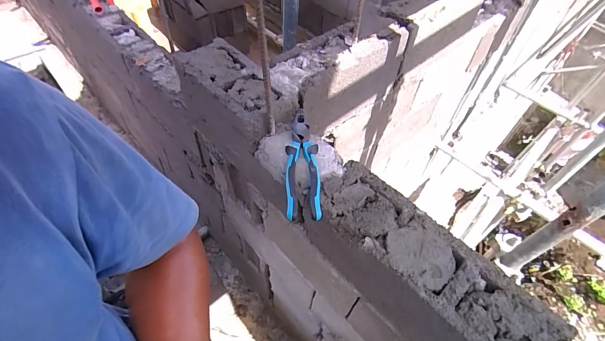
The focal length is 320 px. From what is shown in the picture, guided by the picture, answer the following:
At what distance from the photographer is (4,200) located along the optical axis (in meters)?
0.164

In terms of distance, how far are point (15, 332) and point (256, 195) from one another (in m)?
0.588

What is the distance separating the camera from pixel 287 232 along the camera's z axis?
0.706 meters

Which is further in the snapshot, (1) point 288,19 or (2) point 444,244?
(1) point 288,19

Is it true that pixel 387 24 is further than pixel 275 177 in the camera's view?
Yes

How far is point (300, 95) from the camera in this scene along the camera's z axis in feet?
2.178

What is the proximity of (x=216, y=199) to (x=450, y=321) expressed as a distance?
0.853m

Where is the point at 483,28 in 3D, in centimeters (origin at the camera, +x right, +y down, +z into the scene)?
(71.6, -56.1, 127.6)

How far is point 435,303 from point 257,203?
1.477 feet

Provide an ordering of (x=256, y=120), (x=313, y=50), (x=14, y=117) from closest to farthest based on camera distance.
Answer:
1. (x=14, y=117)
2. (x=256, y=120)
3. (x=313, y=50)

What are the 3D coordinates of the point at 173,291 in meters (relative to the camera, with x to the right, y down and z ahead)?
(-0.135, 0.126, 0.338)

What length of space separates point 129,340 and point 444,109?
1565 millimetres

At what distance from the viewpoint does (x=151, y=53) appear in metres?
1.035

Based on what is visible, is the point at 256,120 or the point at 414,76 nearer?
the point at 256,120

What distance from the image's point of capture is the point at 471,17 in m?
1.054

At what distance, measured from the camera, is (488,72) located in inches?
67.97

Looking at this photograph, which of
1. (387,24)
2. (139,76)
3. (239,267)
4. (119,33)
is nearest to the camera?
(387,24)

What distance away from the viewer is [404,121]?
123.1 cm

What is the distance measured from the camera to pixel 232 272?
1491 millimetres

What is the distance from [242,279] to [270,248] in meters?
0.662

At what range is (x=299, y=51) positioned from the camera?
722mm

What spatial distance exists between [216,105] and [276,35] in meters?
2.139

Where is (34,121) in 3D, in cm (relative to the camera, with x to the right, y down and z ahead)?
(-14.7, -2.7, 17.7)
